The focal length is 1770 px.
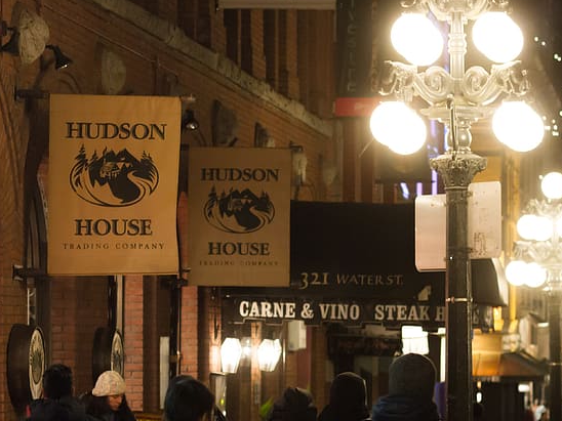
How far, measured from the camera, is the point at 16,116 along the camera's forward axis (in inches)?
634

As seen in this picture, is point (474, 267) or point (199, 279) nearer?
point (199, 279)

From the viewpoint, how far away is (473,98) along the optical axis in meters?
13.9

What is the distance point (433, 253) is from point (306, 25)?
62.9ft

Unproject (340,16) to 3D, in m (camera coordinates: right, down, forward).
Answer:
(1.05, -3.40, 31.13)

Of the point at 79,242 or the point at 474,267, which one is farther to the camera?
the point at 474,267

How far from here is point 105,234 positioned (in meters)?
15.8

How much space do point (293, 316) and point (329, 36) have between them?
1168 centimetres

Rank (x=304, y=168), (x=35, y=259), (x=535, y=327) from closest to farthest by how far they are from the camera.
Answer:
(x=35, y=259)
(x=304, y=168)
(x=535, y=327)

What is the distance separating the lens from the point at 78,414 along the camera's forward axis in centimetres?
1106

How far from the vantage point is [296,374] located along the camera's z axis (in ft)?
107

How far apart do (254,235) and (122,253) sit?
463cm

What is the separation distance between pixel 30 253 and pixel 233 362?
356 inches

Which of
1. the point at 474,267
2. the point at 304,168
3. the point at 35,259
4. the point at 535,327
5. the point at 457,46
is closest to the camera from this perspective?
the point at 457,46

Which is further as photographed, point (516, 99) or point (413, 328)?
point (413, 328)

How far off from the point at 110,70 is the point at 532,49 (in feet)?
181

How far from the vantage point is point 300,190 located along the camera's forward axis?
31190 mm

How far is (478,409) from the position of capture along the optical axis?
19.7 meters

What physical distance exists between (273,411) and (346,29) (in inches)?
791

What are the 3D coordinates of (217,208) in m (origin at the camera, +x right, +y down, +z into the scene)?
(-0.73, -0.02, 20.52)

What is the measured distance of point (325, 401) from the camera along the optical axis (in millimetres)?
33967

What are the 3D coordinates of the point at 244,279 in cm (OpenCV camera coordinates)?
(-42, 79, 2037)

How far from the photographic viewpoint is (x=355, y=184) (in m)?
37.0
